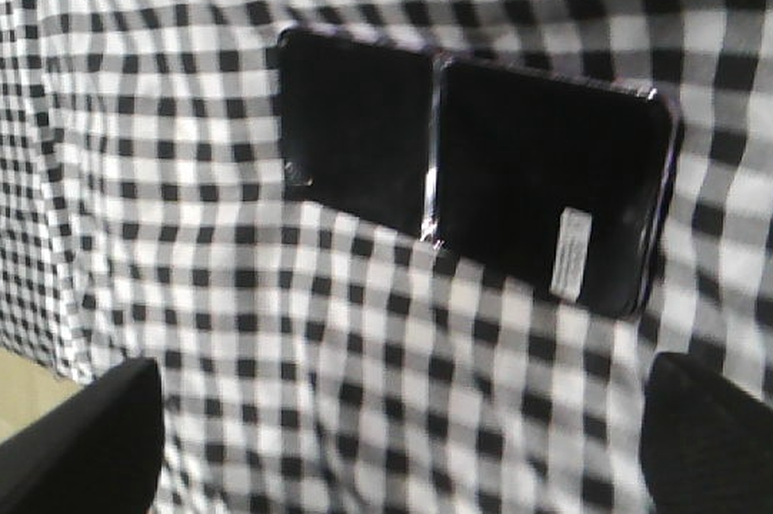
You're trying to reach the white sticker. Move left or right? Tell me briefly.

I'd say right.

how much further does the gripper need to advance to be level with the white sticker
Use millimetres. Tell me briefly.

Looks like 111 mm.

